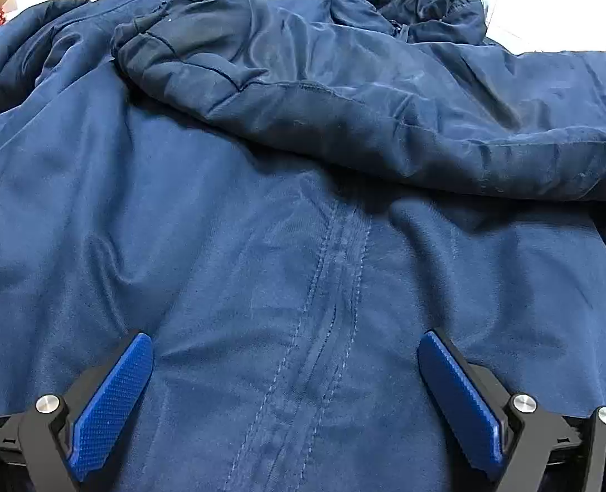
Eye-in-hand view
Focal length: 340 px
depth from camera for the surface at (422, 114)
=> The surface at (422, 114) sits about 144 mm away.
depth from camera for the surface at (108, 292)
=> The surface at (108, 292) sits about 108 mm away.
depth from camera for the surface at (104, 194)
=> The surface at (104, 194) sits about 127 mm away.
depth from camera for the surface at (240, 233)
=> The surface at (240, 233) sits about 133 mm away.
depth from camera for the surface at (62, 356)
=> The surface at (62, 356) sits about 89 mm away.
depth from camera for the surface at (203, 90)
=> The surface at (203, 90) sits about 155 mm away.
